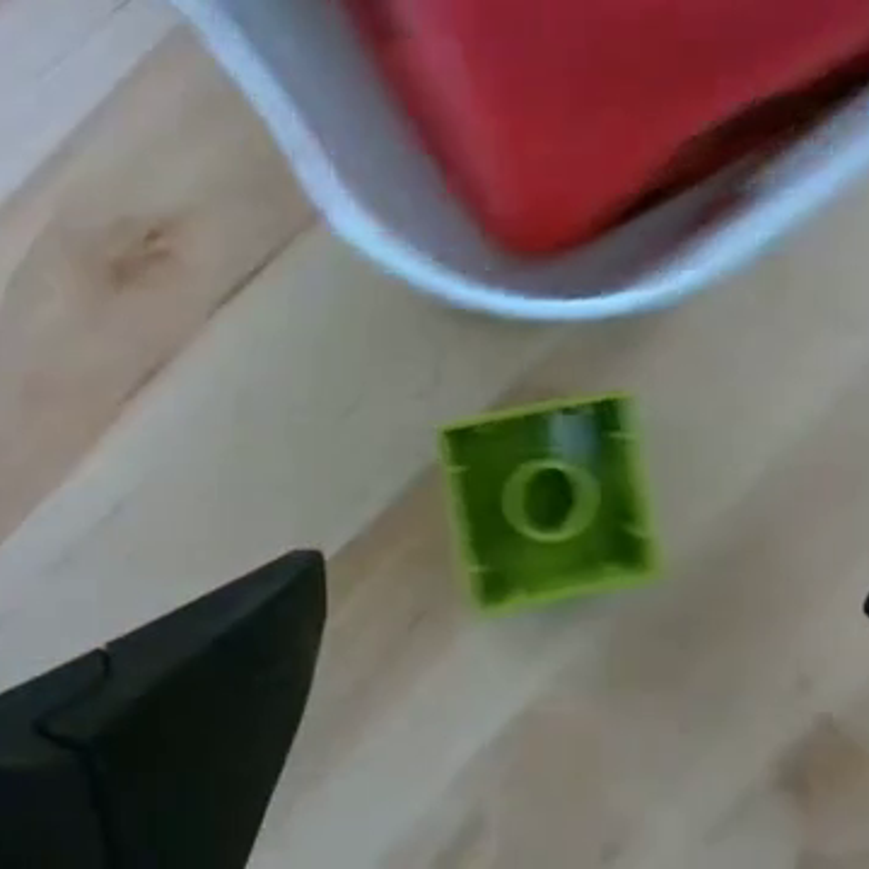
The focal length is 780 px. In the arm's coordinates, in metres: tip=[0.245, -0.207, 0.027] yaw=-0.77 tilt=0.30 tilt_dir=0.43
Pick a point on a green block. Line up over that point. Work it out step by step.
Green block: at (549, 491)
Where the gripper would land: (577, 546)
Gap right in the picture ~ -0.005 m
Gap up in the picture ~ 0.009 m
Picture right, in the arm's axes = (cos(yaw), sin(yaw)) = (cos(-0.77), sin(-0.77)) = (0.718, -0.696)
Picture up, in the arm's axes = (-sin(yaw), cos(yaw)) = (0.696, 0.718)
Move = gap right * picture right + gap up * picture up = -0.005 * (0.718, -0.696) + 0.009 * (0.696, 0.718) = (0.003, 0.010) m
New position = tip + move = (0.245, -0.207) + (0.003, 0.010) = (0.248, -0.197) m
Length of the move = sqrt(0.003**2 + 0.010**2) = 0.010 m
Lined up to begin with (within 0.02 m)? 0.010 < 0.02, so yes
